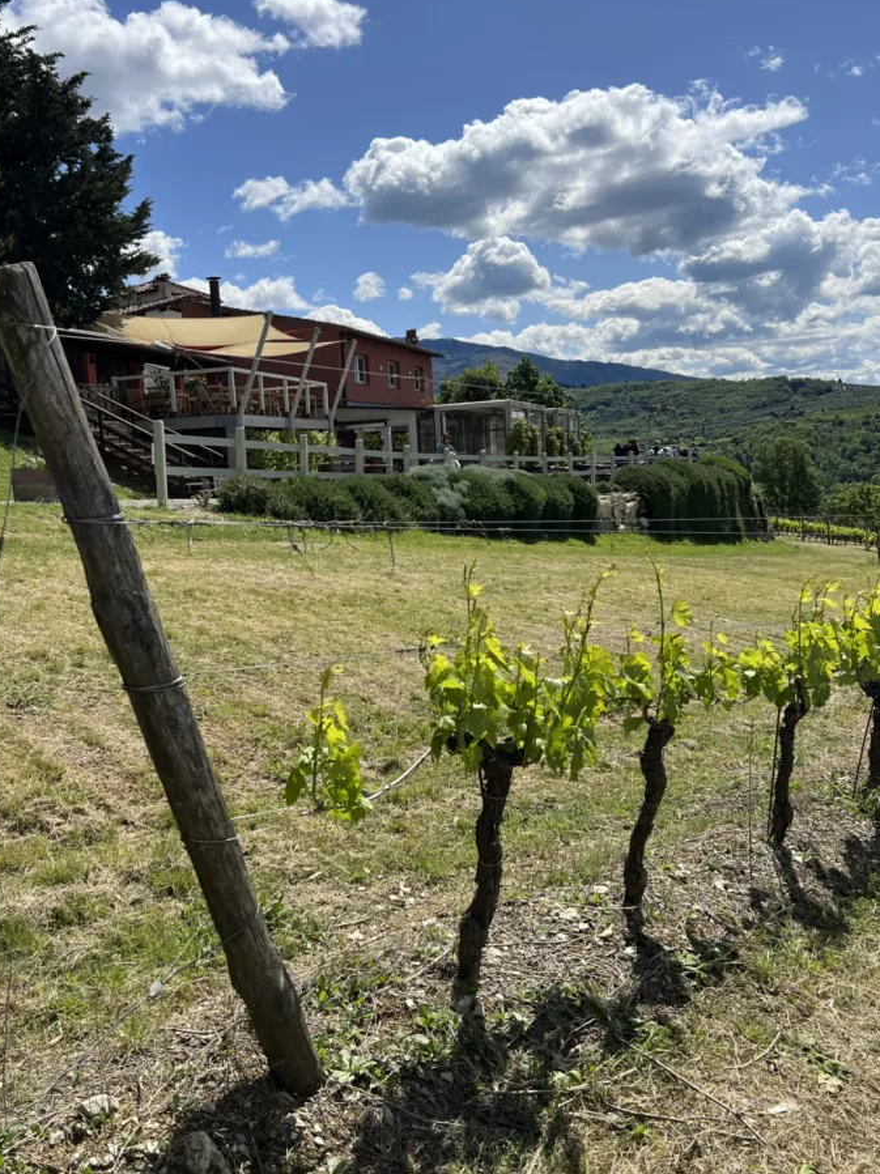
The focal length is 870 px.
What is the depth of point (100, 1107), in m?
2.74
